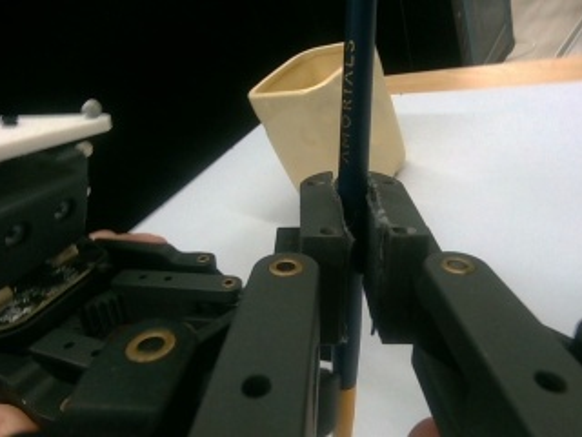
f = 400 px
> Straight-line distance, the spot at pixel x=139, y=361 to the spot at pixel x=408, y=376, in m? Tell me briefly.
Around 0.178 metres, point to point.
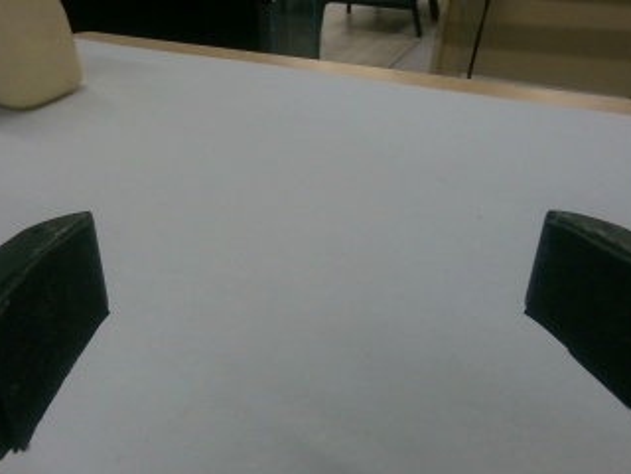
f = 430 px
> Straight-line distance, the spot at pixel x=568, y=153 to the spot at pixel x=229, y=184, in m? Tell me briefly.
Around 0.236 metres, point to point.
